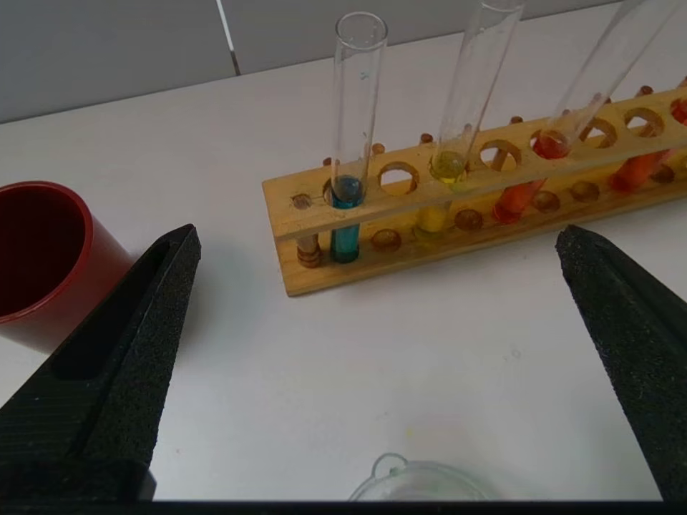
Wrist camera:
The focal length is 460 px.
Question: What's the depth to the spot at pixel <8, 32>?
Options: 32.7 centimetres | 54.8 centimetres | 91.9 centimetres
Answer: 32.7 centimetres

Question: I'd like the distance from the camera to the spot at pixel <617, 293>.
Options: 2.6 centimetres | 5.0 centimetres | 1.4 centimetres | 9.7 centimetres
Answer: 9.7 centimetres

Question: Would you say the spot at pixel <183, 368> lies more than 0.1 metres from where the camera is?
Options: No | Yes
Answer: Yes

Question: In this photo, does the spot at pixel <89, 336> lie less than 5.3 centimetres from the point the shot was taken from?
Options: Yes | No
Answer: No

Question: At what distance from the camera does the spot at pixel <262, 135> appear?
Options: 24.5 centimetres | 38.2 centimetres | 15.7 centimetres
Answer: 38.2 centimetres

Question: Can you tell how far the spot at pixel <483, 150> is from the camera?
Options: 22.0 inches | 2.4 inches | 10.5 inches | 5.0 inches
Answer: 10.5 inches

